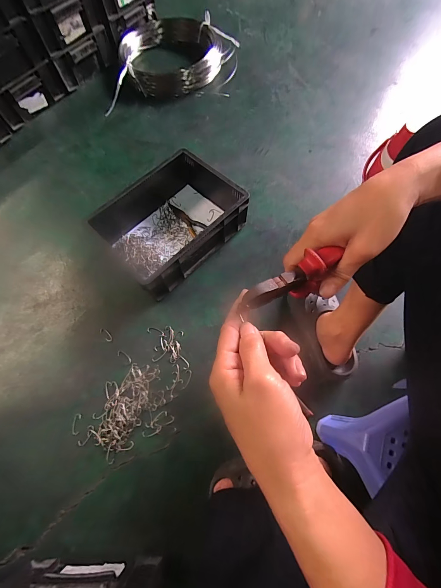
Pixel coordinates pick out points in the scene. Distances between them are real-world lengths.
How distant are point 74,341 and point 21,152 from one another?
0.71m

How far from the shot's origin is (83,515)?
0.51 metres

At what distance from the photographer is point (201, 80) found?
0.97 meters

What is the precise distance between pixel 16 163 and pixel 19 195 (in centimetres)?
13.6

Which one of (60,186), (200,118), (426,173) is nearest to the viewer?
(426,173)

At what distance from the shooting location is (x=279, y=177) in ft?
2.66

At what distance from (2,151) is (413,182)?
47.13 inches

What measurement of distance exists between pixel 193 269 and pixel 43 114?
0.89 meters

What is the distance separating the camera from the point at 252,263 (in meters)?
0.71

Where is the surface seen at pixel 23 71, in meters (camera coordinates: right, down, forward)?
(-0.637, -0.720, 0.871)

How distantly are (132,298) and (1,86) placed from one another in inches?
32.69

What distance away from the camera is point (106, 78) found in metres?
1.08

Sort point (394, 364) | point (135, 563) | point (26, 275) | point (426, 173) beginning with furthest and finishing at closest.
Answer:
point (26, 275)
point (394, 364)
point (135, 563)
point (426, 173)

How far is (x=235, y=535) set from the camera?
1.149ft

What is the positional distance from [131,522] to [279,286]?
54.8 centimetres

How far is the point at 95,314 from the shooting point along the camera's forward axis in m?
0.67

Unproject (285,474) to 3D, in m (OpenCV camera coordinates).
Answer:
(0.037, 0.104, 0.155)

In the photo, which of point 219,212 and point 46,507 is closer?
point 46,507

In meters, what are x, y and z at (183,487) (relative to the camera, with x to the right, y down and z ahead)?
(-0.070, 0.367, 0.512)

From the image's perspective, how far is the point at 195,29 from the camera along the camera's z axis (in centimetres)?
111.2

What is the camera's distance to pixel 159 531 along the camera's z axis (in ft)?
1.58

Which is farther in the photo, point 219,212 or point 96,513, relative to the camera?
point 219,212
